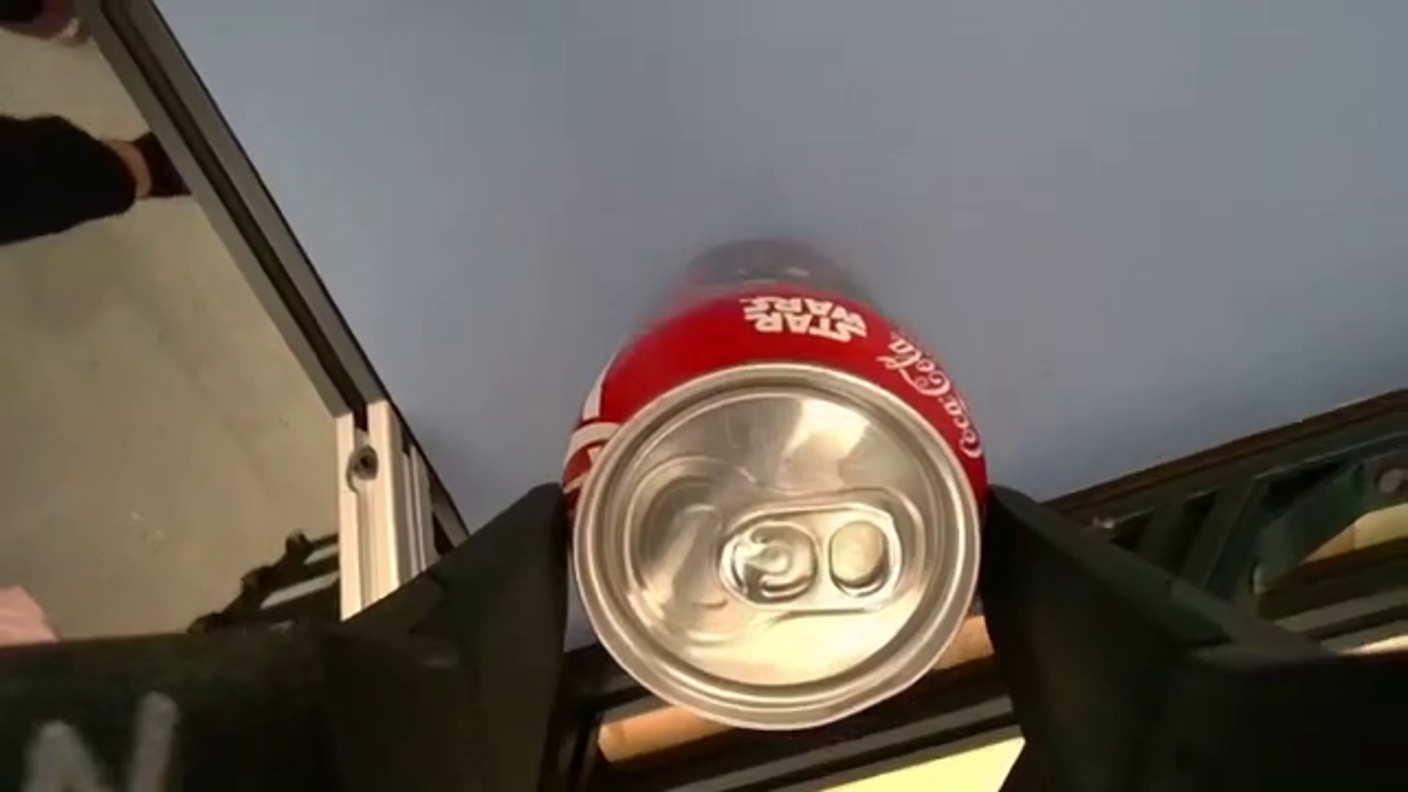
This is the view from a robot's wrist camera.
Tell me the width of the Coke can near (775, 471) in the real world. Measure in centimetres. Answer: 5.8 centimeters wide.
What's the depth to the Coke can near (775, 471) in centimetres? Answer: Depth: 9.0 centimeters.
